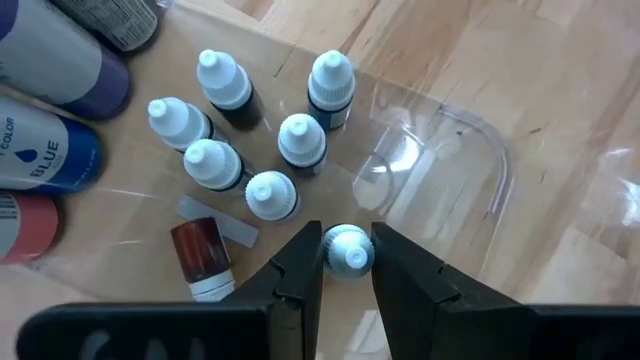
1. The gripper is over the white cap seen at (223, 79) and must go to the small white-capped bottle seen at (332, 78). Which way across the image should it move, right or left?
Right.
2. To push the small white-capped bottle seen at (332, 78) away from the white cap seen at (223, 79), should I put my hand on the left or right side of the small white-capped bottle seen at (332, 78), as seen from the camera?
Left.
